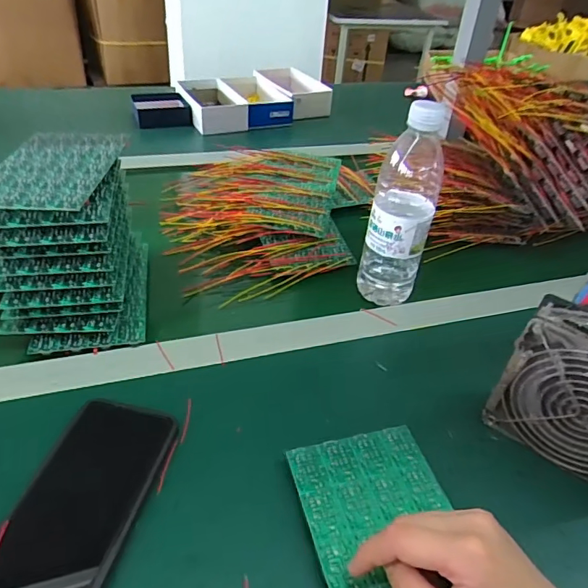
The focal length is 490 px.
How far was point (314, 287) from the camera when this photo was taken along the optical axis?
56.3 cm

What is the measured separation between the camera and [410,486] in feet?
1.18

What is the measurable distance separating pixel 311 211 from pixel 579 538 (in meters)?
0.43

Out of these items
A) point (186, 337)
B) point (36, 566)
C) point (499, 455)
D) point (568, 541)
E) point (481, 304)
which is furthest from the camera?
point (481, 304)

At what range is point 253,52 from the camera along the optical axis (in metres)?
2.25

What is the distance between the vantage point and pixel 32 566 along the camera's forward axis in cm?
30.2

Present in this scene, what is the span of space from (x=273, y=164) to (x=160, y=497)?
48.1 centimetres

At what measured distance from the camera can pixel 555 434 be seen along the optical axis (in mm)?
383

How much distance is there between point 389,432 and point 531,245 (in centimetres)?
43.3

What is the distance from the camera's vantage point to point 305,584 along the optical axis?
317mm

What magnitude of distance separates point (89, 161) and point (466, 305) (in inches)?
16.75

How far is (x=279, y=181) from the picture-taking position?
66.4cm

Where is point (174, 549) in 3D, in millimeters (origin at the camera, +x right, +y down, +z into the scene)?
(-79, 169, 325)

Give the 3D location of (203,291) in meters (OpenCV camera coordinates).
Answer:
(-0.101, -0.003, 0.547)

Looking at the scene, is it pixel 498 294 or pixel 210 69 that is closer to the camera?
pixel 498 294

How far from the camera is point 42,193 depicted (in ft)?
1.38

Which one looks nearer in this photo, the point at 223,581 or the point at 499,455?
the point at 223,581

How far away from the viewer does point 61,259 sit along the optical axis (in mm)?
438

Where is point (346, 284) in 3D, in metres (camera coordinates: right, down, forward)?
(0.061, -0.011, 0.574)

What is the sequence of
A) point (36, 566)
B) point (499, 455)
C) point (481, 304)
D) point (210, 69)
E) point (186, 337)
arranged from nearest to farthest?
1. point (36, 566)
2. point (499, 455)
3. point (186, 337)
4. point (481, 304)
5. point (210, 69)

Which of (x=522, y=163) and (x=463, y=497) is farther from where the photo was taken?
(x=522, y=163)

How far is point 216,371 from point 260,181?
312 millimetres

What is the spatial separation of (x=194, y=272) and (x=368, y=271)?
202 millimetres
